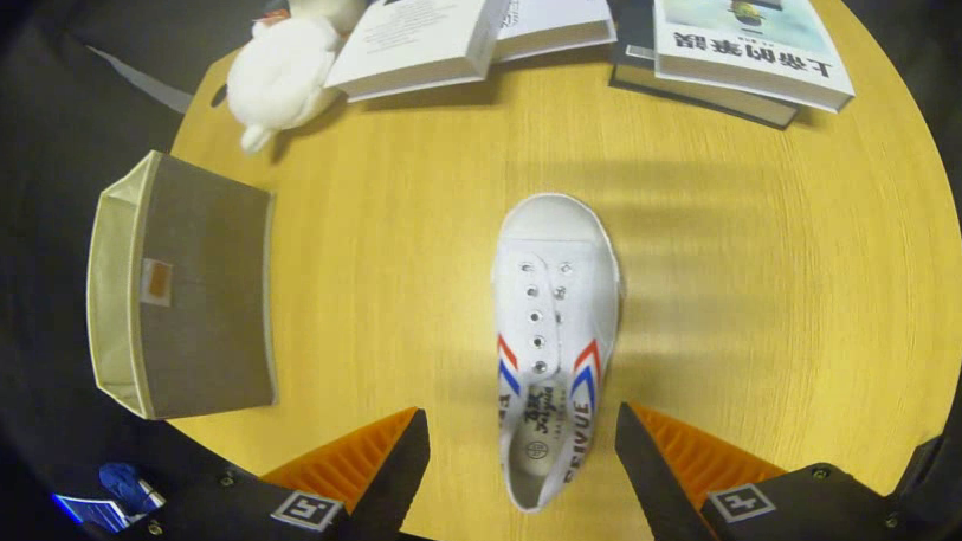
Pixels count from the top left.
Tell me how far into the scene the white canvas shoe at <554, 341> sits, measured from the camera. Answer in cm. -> 23.2 cm from the camera.
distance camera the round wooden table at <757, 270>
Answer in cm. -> About 25.6 cm.
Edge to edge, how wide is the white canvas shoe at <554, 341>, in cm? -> Around 7.3 cm across.
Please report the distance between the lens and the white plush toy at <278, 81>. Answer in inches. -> Estimated at 11.6 in.
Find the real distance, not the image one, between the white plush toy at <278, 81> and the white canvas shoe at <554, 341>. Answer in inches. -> ~15.0 in
